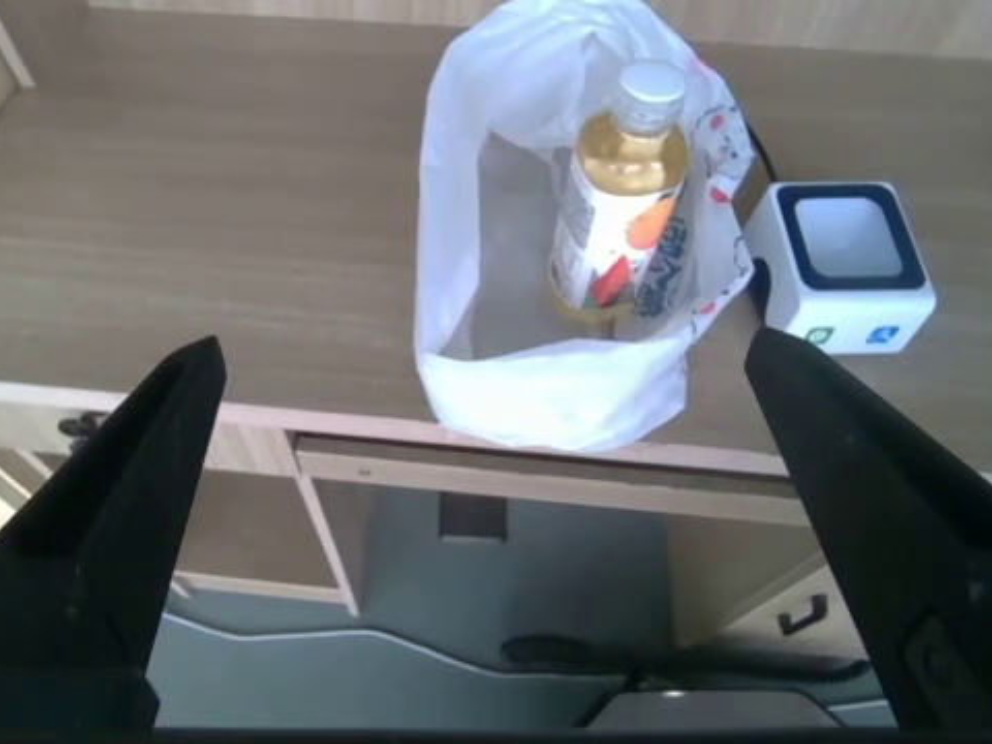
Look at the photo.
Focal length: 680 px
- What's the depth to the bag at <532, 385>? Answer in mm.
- about 362 mm
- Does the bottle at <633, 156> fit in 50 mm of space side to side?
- no
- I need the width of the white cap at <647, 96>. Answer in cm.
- about 3.5 cm
